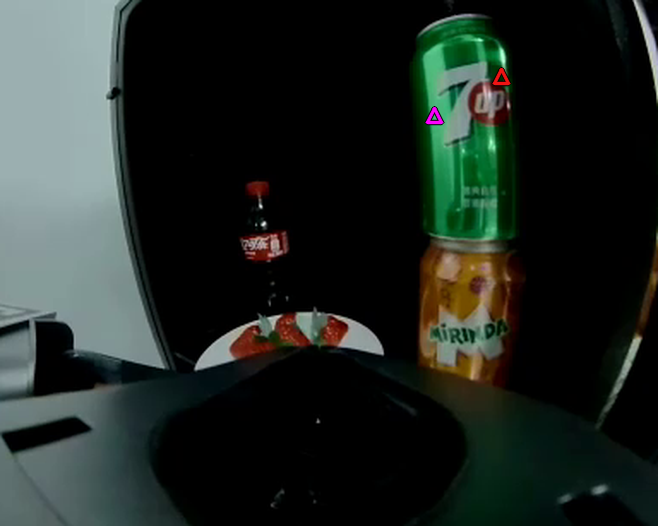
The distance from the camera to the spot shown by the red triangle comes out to 0.073m.
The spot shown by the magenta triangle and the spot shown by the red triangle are 0.031m apart.
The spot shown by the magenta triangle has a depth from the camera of 0.092m.
